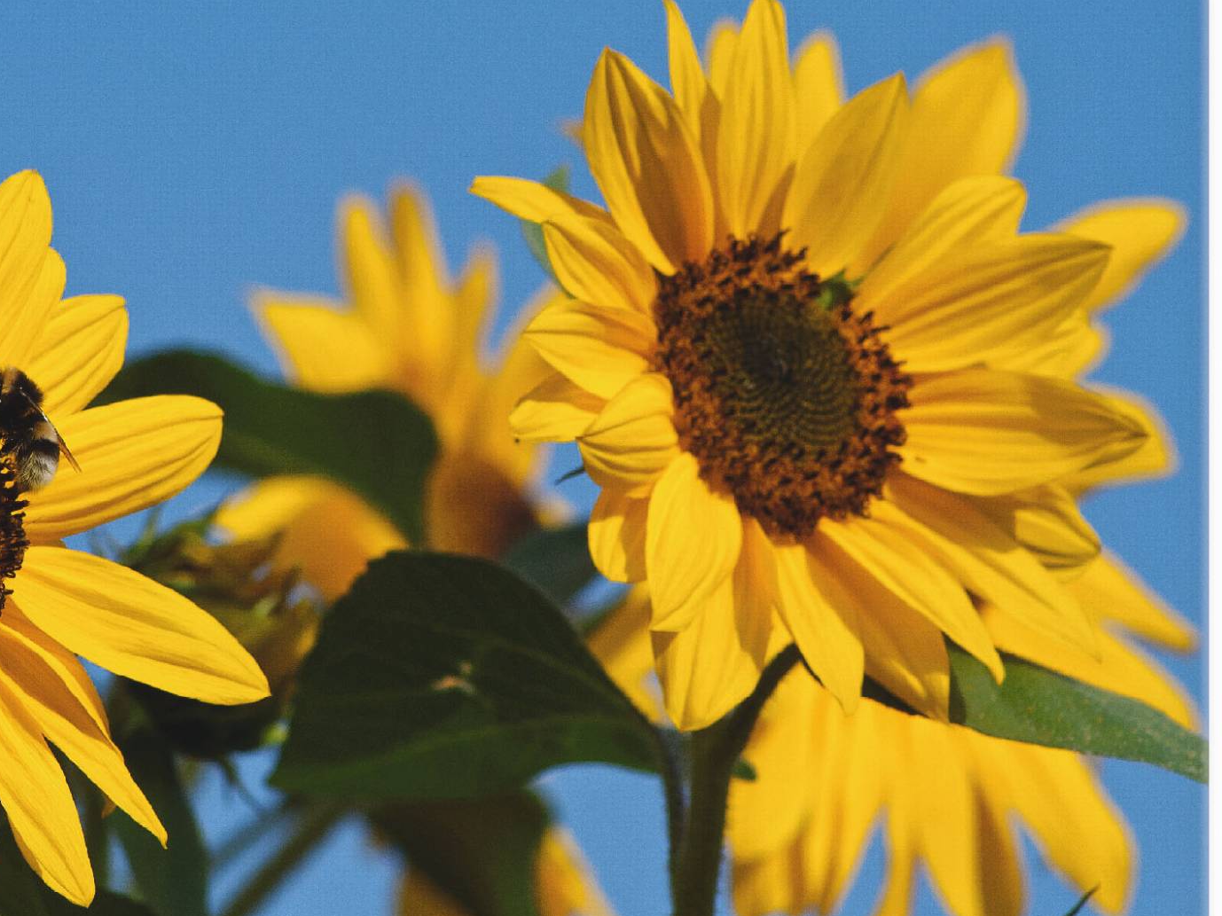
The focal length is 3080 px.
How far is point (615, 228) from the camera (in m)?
0.443
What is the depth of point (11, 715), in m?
0.425
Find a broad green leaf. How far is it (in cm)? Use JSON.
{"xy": [451, 688], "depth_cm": 48.3}
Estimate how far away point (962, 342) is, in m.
0.467
